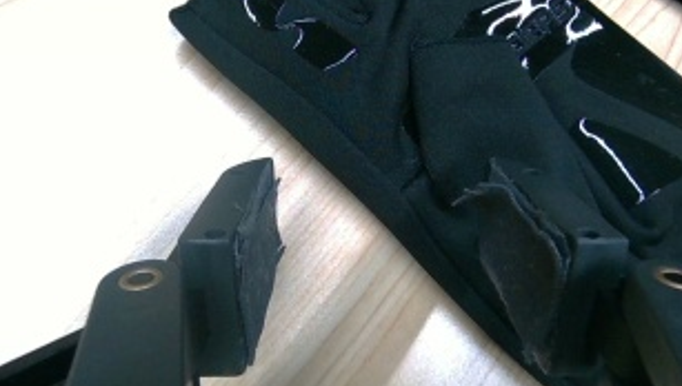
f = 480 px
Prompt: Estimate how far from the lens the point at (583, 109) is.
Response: 129 mm

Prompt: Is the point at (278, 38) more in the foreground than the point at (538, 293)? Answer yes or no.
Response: no

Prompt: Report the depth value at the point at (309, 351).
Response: 107 mm

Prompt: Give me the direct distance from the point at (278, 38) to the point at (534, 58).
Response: 70 mm

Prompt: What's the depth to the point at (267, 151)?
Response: 122 mm

